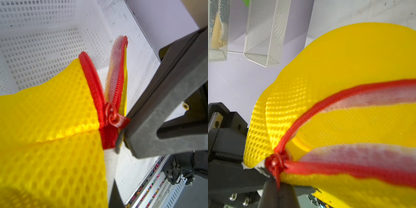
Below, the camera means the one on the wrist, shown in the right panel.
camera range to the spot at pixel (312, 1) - 63.3 centimeters
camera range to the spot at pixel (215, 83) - 57.9 centimeters
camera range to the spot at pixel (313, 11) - 62.0 centimeters
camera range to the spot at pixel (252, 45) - 56.1 centimeters
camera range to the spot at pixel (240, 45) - 56.1 centimeters
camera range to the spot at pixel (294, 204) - 7.6 centimeters
